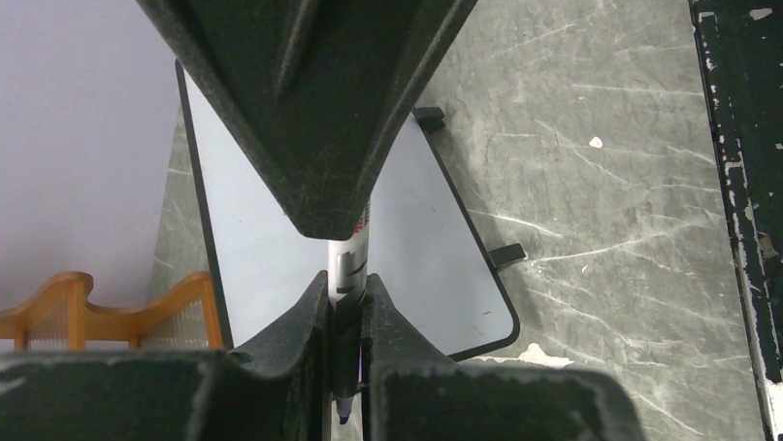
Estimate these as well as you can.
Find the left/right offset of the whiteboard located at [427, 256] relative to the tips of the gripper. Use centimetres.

right: 4.8 centimeters

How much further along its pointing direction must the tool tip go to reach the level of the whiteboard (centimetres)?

10.8 centimeters

